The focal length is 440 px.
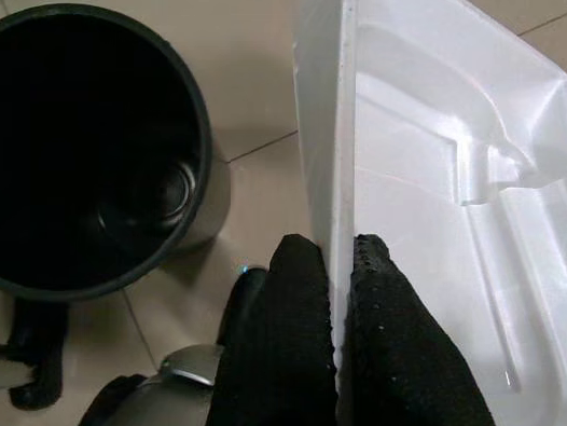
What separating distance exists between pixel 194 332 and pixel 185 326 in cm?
1.5

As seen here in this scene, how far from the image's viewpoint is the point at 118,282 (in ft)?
1.05

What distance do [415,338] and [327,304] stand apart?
0.047 feet

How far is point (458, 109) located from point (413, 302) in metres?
0.16

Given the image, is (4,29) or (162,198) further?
(162,198)

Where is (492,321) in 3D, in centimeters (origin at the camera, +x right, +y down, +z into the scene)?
(8.2, 4.3, 16.5)

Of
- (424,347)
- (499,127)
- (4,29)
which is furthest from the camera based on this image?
(4,29)

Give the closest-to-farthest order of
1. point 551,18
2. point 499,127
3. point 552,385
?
1. point 552,385
2. point 499,127
3. point 551,18

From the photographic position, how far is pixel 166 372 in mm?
278

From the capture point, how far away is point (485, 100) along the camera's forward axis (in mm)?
202

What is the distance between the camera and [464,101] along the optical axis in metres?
0.20

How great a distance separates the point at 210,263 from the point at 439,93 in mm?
457

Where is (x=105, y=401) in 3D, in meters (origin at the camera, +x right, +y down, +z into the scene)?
(-0.100, 0.105, 0.243)

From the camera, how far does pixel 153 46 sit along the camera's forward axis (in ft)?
1.23

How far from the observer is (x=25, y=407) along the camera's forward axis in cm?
59.2

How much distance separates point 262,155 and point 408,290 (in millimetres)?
546

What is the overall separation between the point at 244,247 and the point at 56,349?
295 millimetres

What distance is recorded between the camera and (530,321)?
0.567ft

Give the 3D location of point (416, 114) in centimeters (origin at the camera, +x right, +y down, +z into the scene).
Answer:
(6.1, -4.5, 19.5)

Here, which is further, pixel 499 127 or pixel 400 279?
pixel 499 127

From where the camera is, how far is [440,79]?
7.47 inches

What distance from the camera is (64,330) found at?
2.002ft

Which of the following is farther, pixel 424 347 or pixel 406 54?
pixel 406 54
